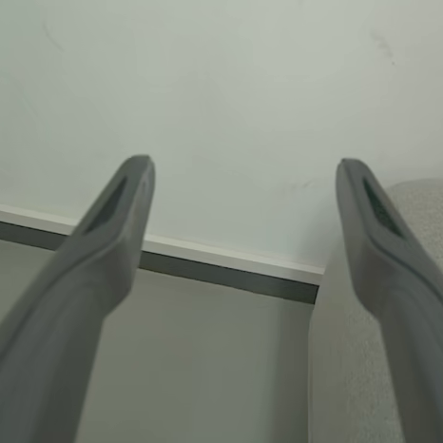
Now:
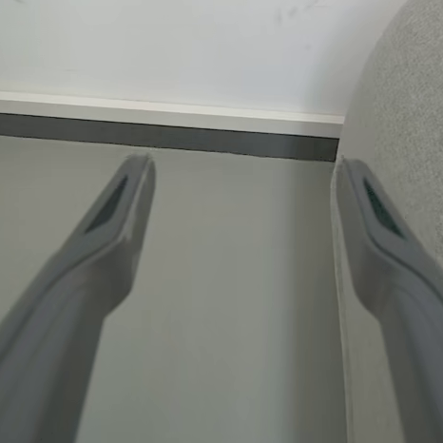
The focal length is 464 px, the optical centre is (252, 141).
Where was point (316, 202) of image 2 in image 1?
[296, 336]
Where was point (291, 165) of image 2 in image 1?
[279, 304]
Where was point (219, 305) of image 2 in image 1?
[213, 410]
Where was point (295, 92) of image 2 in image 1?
[288, 247]
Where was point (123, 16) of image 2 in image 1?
[172, 180]
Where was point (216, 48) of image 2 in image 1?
[234, 209]
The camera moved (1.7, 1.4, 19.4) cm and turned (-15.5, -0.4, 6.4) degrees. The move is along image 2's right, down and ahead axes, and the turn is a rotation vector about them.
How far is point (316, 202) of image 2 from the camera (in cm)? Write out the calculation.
Match in image 1: (296, 336)
Lens distortion: small
With the camera's turn undone = (296, 336) rotated by (15.5, 0.4, -6.4) degrees = (309, 195)
Parallax in x = 309 − 316 = -7 px, too small to triangulate
Depth ≈ 54.6 cm
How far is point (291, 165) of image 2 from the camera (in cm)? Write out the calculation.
Match in image 1: (279, 304)
Lens distortion: small
With the camera's turn undone = (279, 304) rotated by (15.5, 0.4, -6.4) degrees = (291, 169)
Parallax in y = 169 − 165 = 4 px, too small to triangulate
Depth ≈ 58.5 cm
